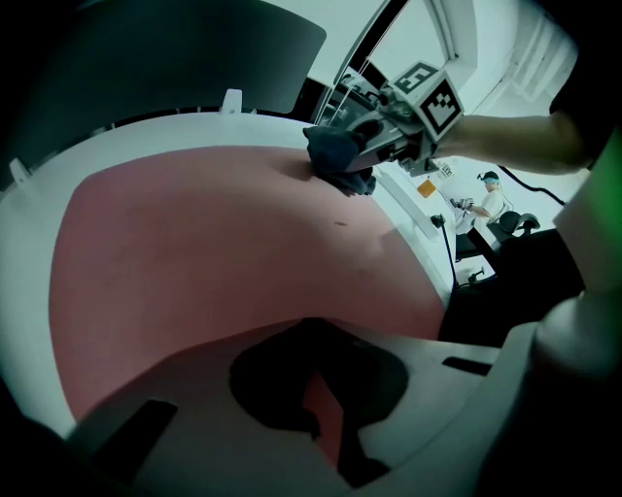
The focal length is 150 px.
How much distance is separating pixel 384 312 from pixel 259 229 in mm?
150

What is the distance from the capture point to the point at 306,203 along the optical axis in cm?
16.9

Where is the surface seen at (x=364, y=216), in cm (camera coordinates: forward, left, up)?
(21.0, -8.2, 4.6)

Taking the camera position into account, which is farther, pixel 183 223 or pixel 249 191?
pixel 249 191

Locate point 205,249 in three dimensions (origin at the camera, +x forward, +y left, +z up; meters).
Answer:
(0.097, 0.079, -0.002)

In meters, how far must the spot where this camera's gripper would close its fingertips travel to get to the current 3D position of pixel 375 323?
0.06

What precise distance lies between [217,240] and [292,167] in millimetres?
153

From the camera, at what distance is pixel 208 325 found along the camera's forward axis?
7.5 centimetres

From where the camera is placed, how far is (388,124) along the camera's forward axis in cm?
14.9

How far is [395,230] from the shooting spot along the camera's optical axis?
0.770ft

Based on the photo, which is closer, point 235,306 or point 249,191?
point 235,306

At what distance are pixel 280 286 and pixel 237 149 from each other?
196mm

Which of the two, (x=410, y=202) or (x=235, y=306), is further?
(x=410, y=202)

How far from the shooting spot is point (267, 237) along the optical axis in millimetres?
125

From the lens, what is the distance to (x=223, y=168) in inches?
5.68

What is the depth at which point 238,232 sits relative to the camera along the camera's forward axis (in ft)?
0.38

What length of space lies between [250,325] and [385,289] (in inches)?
5.62

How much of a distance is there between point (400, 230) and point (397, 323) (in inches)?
6.82

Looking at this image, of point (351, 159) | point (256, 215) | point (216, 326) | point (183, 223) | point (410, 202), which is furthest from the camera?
point (410, 202)

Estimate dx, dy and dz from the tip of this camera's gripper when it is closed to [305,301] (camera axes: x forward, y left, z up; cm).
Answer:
(0.1, 1.2, 1.1)

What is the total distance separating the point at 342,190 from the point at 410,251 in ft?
0.51

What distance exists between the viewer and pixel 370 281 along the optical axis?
15.1 cm

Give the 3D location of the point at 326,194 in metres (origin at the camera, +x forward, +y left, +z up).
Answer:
(0.195, -0.022, 0.073)

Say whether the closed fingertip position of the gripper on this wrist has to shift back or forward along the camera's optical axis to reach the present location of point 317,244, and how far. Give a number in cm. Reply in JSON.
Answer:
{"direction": "forward", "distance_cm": 3.5}

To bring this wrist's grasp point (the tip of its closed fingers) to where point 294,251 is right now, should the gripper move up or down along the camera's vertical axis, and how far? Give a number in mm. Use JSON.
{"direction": "up", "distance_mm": 49}

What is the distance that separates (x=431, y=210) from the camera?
454 mm

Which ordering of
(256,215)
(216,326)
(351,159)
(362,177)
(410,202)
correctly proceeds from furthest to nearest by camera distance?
(410,202), (362,177), (351,159), (256,215), (216,326)
